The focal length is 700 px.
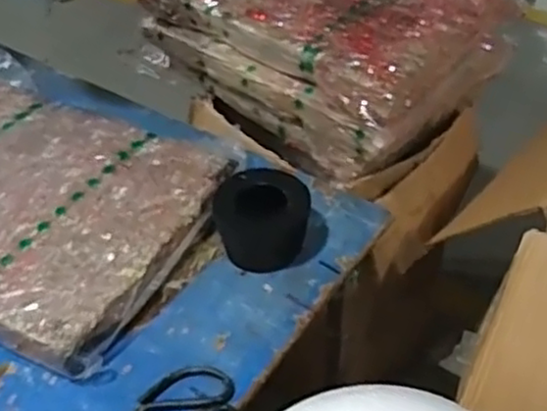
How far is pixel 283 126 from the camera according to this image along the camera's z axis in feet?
3.69

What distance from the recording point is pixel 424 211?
3.727 feet

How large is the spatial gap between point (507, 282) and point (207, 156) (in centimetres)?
42.7

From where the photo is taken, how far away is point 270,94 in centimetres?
108.7

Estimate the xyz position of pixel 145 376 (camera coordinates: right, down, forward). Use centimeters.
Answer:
(-13.7, 18.4, 77.6)

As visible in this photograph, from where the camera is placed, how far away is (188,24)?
1.20m

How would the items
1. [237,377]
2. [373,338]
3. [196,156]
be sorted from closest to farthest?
[237,377] < [196,156] < [373,338]

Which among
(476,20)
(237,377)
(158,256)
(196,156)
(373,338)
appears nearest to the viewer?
(237,377)

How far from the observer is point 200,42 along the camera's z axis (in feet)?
3.90

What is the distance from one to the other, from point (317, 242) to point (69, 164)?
0.36 metres

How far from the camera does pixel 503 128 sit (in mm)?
2742

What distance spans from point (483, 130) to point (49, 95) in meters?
2.08

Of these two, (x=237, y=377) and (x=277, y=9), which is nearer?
(x=237, y=377)

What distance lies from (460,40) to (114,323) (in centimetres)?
65.7

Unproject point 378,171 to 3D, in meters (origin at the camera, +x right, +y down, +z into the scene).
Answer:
(0.162, -0.053, 1.064)

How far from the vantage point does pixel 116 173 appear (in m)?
0.95

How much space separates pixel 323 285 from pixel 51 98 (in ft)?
1.81

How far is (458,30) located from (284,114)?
30.2 centimetres

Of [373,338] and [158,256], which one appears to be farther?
[373,338]

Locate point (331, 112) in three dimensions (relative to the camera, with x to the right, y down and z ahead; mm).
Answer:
(86, -137, 1019)

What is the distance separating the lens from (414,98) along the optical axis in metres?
0.98

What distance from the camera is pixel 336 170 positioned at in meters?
1.07

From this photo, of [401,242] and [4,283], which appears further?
[401,242]
